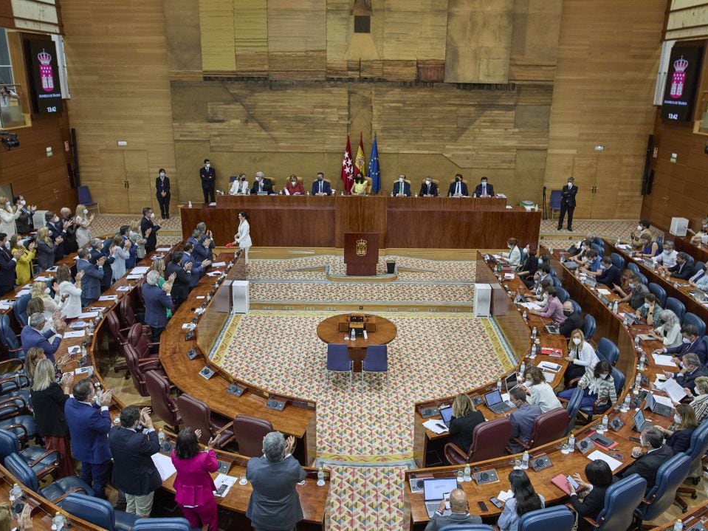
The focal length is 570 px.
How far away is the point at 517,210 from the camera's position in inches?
619

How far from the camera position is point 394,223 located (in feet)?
52.6

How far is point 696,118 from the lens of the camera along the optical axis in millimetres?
16533

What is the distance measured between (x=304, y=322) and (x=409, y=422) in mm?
3971

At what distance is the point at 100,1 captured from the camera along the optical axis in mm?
18001

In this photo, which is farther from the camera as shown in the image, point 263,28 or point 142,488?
point 263,28

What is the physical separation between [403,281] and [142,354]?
22.8ft

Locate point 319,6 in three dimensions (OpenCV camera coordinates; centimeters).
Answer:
(-105, -782, 1732)

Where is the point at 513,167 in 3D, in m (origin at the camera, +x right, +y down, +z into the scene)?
(5.22, -3.22, 18.86)

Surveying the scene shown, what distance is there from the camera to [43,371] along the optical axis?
5.84 meters

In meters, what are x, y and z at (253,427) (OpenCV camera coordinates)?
(-1.06, 1.72, 6.06)

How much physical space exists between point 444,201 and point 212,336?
26.7 feet

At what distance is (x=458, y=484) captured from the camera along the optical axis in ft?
18.1

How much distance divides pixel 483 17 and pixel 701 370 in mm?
13576

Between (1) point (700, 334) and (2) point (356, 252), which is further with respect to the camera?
(2) point (356, 252)

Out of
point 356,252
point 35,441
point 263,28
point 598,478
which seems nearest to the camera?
point 598,478

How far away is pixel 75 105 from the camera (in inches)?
743

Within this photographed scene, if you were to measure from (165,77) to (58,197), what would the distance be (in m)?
5.18

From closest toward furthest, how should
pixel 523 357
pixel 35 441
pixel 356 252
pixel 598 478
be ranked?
pixel 598 478
pixel 35 441
pixel 523 357
pixel 356 252

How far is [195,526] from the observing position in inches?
197

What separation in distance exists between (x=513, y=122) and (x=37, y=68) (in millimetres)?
14528

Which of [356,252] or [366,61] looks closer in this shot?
[356,252]

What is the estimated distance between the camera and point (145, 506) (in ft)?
17.4
